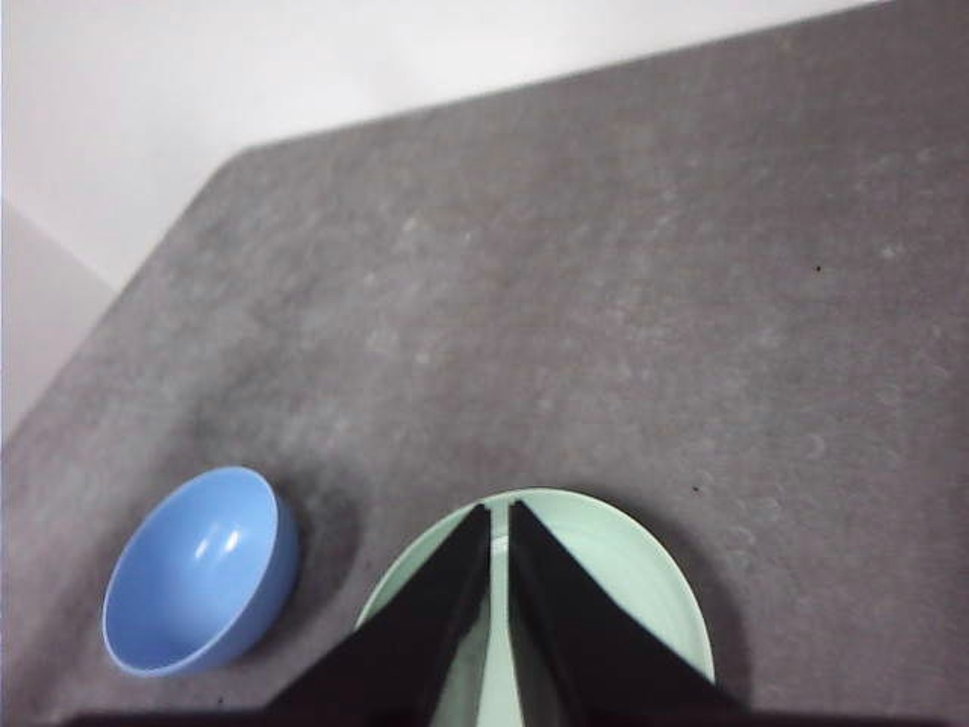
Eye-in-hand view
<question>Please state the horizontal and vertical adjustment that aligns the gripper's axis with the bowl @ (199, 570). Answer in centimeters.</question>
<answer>left: 21.1 cm; down: 24.2 cm</answer>
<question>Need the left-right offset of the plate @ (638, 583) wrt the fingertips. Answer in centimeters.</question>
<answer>right: 7.2 cm</answer>
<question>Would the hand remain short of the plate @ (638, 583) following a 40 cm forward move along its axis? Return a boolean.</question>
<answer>false</answer>
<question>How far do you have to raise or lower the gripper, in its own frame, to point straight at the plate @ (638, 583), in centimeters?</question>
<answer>down: 16.0 cm</answer>
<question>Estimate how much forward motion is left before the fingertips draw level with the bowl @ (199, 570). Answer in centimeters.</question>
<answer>29.7 cm</answer>
